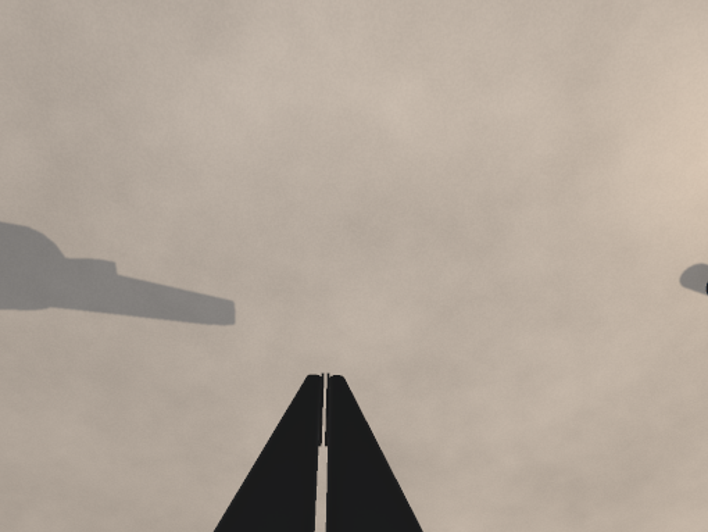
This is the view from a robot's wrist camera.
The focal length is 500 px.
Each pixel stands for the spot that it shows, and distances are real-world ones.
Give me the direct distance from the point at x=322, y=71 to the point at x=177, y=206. Approximately 6.5 centimetres.
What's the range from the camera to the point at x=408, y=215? I'd say 17.2 centimetres.
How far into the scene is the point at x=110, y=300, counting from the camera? The depth is 18.1 centimetres.
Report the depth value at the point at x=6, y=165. The point at x=6, y=165 sits about 15.9 centimetres away.
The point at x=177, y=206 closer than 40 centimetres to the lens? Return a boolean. true
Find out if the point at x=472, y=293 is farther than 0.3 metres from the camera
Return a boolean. false
